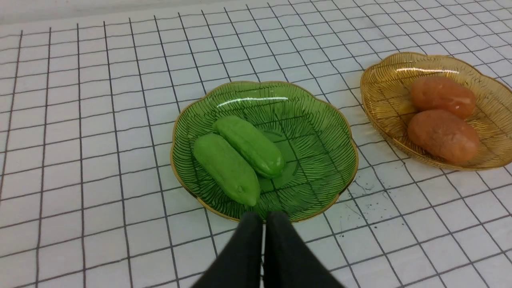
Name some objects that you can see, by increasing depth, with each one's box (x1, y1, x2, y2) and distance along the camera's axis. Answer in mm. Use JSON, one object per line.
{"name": "green cucumber", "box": [193, 134, 261, 206], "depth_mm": 439}
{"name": "green cucumber", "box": [213, 116, 285, 178], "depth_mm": 461}
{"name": "brown potato", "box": [408, 109, 480, 164], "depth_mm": 498}
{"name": "green plate", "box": [171, 82, 358, 222], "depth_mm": 539}
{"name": "brown potato", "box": [411, 76, 476, 119], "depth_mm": 554}
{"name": "amber glass plate", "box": [360, 52, 512, 170], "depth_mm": 613}

